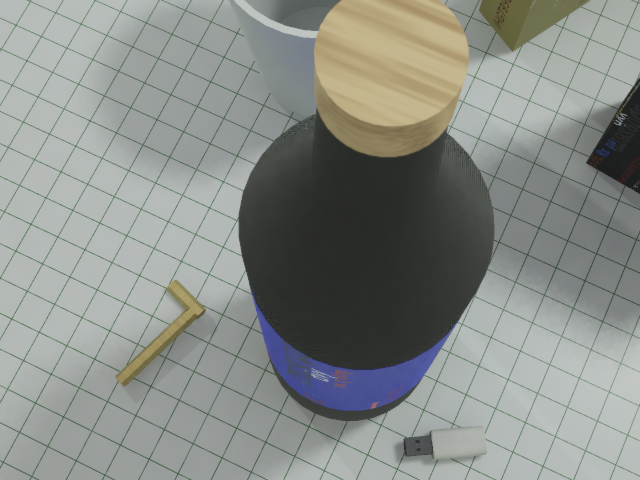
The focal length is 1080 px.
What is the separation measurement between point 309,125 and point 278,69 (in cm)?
17.6

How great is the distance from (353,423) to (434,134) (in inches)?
11.41

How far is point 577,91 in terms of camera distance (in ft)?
1.75

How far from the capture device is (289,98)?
50.8 cm

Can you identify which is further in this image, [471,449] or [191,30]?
[191,30]

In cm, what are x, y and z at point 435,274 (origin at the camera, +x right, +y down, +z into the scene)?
(3.1, 0.9, 29.1)

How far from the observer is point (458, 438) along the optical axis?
18.75 inches

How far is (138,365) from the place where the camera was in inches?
19.26

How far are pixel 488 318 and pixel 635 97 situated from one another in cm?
12.3

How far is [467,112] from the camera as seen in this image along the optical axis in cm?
52.9

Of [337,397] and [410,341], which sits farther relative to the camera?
[337,397]

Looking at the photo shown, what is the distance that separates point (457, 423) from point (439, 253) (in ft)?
0.72

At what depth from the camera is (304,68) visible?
45.5 cm

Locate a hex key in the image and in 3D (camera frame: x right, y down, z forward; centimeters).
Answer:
(166, 334), at (-7.0, 4.3, 49.3)

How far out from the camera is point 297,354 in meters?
0.35

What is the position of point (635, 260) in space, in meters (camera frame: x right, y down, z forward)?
(0.149, 0.010, 0.509)

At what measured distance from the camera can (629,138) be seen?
47.5 cm

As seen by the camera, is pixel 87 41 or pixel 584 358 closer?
pixel 584 358
